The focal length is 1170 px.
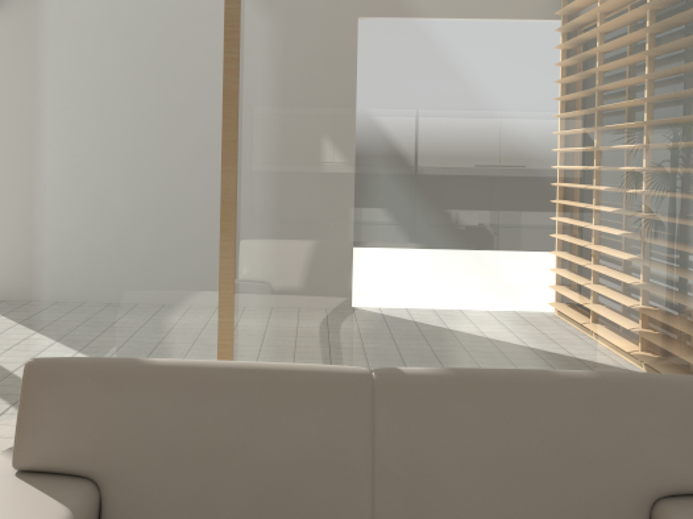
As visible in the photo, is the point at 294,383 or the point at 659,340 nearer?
the point at 294,383

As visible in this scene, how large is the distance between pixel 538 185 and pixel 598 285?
368mm

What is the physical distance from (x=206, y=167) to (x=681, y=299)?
1.56 m

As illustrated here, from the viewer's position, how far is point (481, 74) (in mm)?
3694

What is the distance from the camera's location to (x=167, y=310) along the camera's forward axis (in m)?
3.75

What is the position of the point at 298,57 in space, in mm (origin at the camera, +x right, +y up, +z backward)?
(-152, 641, -3671)

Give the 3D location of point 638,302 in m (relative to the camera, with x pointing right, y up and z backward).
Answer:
(0.91, -0.13, -3.77)

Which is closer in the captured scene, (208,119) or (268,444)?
(268,444)

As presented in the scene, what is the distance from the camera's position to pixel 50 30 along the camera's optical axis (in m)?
3.67

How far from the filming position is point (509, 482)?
2873 mm

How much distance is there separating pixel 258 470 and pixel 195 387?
0.84 ft

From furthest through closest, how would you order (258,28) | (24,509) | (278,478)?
(258,28), (278,478), (24,509)

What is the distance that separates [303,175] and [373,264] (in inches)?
14.1

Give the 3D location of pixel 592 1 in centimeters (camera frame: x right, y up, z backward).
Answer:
(77, 81, -368)

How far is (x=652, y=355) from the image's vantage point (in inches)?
149

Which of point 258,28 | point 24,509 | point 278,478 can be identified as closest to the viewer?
point 24,509

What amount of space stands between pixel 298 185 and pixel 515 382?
1.08 m

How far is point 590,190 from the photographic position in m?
3.73

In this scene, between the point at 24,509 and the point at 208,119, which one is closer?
the point at 24,509

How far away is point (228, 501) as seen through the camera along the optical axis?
284 centimetres

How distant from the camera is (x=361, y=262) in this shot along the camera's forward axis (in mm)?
3732

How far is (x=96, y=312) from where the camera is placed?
375cm

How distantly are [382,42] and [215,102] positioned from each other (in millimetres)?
565
